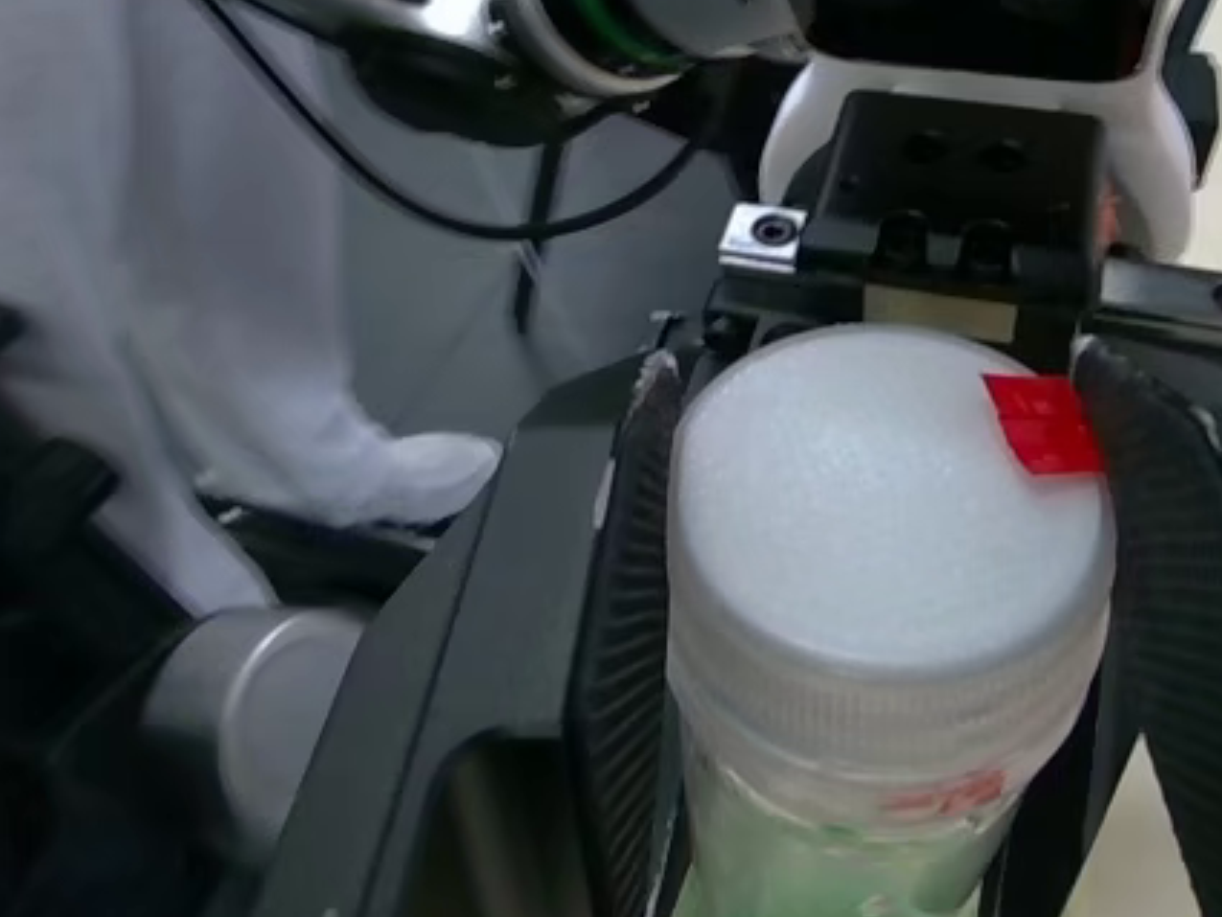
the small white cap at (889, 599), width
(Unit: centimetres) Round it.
That'd be about 3 cm.
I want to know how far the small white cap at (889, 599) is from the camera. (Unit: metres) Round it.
0.09 m or so.
